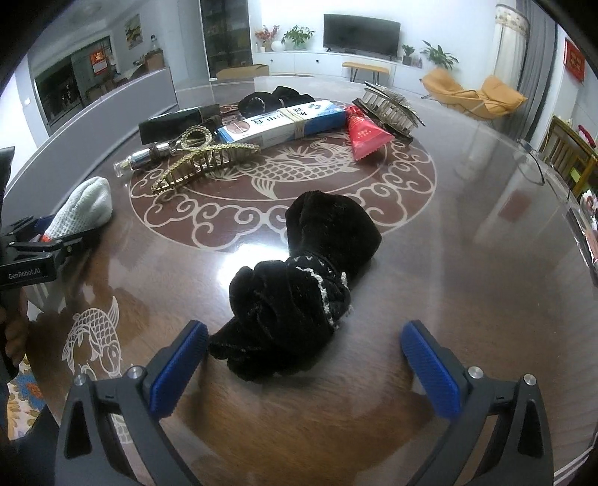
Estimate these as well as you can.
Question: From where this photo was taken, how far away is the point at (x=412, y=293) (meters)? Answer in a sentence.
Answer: The camera sees the point at (x=412, y=293) at a depth of 0.126m.

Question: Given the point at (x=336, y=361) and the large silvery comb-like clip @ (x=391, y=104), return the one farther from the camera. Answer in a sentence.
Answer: In terms of distance to the camera, between the point at (x=336, y=361) and the large silvery comb-like clip @ (x=391, y=104) the larger belongs to the large silvery comb-like clip @ (x=391, y=104).

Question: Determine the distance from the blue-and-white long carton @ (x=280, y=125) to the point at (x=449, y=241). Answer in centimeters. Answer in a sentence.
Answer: The distance separating the blue-and-white long carton @ (x=280, y=125) and the point at (x=449, y=241) is roughly 18.5cm.

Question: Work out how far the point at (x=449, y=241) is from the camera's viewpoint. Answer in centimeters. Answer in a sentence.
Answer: The point at (x=449, y=241) lies at roughly 14.9cm from the camera.

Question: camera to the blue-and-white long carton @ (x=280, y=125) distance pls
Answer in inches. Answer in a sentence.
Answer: The blue-and-white long carton @ (x=280, y=125) sits 7.9in from the camera.

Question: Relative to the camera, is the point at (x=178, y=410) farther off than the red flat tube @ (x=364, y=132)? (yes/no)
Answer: No.

